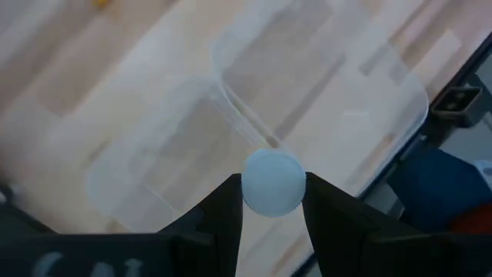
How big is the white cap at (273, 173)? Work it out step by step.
True size ≈ 2.7 cm
Endpoints: (273, 149), (273, 216)
Size in pixels = 216 - 149 = 67 px
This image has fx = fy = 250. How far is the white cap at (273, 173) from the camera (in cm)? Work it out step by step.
Distance = focal length * true size / size in pixels = 250 * 2.7 / 67 = 10.1 cm
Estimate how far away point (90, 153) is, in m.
0.26
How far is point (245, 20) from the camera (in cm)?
27.9
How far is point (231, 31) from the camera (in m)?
0.28
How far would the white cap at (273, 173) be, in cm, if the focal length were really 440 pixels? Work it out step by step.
Distance = focal length * true size / size in pixels = 440 * 2.7 / 67 = 17.7 cm
